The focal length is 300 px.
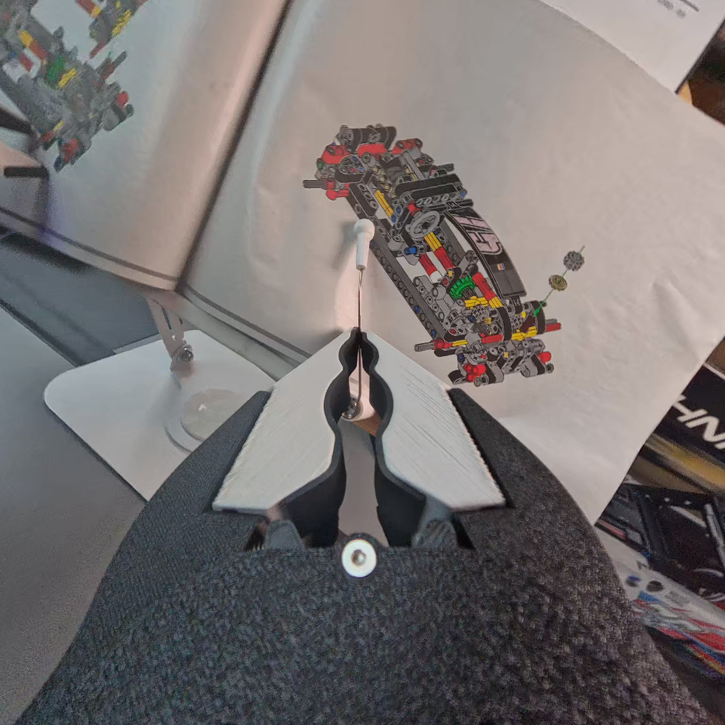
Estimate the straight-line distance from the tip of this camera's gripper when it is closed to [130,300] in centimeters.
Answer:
34.4

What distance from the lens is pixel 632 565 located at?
9.56 inches

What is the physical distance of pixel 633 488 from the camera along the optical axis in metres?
0.224

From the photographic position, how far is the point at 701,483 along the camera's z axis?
20.3cm

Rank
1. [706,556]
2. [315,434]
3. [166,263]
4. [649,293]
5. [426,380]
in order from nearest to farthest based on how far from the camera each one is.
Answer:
[315,434]
[426,380]
[649,293]
[166,263]
[706,556]

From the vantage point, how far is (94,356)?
28.8 centimetres

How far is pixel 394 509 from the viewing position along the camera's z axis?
73mm

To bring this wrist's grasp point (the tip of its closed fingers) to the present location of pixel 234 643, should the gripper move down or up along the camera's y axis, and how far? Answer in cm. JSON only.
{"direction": "down", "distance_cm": 5.4}

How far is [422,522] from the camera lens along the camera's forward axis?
0.068 meters

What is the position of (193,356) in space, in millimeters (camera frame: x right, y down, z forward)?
(-177, -7, 319)

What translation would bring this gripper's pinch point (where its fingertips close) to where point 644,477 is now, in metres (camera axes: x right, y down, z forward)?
(0.202, 0.097, 0.065)

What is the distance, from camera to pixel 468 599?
4.7cm

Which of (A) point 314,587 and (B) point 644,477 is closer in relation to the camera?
(A) point 314,587

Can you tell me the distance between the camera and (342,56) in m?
0.131

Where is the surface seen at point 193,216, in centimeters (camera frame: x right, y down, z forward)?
(-8.2, -7.1, 14.8)

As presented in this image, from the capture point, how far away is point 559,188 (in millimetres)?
128

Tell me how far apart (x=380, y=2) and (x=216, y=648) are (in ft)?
0.687

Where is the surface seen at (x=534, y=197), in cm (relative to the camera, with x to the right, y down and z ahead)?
(7.4, -7.1, 13.0)

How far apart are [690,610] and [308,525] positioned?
1.121 ft

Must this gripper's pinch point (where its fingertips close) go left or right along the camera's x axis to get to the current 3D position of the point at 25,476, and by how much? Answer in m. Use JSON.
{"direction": "left", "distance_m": 0.229}

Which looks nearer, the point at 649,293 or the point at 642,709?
the point at 642,709

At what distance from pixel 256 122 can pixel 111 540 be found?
266mm

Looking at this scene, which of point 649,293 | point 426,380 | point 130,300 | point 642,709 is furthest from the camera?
point 130,300

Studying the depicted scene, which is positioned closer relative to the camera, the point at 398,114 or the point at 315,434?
the point at 315,434

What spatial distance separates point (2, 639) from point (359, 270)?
0.264m

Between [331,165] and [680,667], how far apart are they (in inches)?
17.83

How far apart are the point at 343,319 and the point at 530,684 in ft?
0.429
